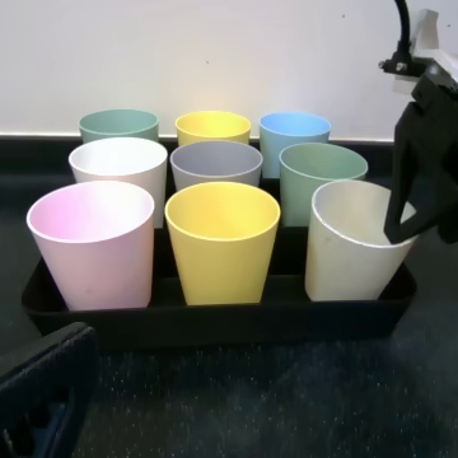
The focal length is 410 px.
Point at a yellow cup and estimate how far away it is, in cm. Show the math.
Position in the image: (223, 214)
Endpoints: (222, 182), (222, 303)
Size in pixels = 303 - 182 = 121 px
Physical size ≈ 9.2 cm
Depth = focal length · physical size / size in pixels = 410 · 9.2 / 121 = 31.2 cm
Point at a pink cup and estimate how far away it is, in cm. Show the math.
Position in the image: (90, 222)
Endpoints: (90, 182), (90, 309)
Size in pixels = 309 - 182 = 127 px
Physical size ≈ 9.1 cm
Depth = focal length · physical size / size in pixels = 410 · 9.1 / 127 = 29.4 cm
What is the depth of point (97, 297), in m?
0.276
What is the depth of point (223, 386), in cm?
27.0
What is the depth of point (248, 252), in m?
0.272
